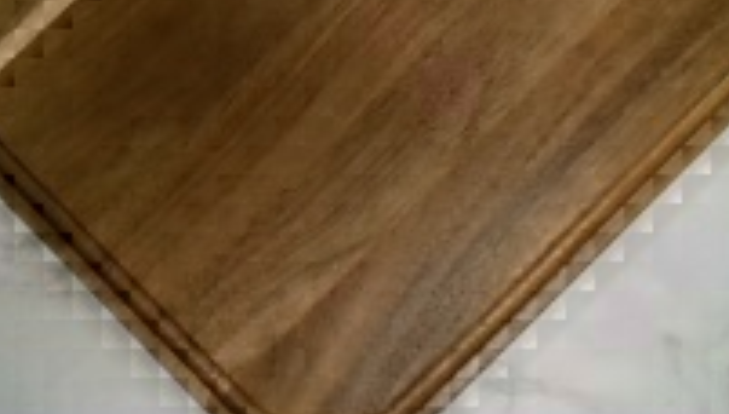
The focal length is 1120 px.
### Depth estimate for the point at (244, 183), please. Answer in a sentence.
The point at (244, 183) has a depth from the camera of 17.7 inches.

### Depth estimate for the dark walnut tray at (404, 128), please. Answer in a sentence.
The dark walnut tray at (404, 128) has a depth from the camera of 17.8 inches.

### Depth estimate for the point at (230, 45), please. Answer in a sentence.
The point at (230, 45) has a depth from the camera of 17.9 inches.

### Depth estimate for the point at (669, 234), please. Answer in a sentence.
The point at (669, 234) has a depth from the camera of 18.3 inches.

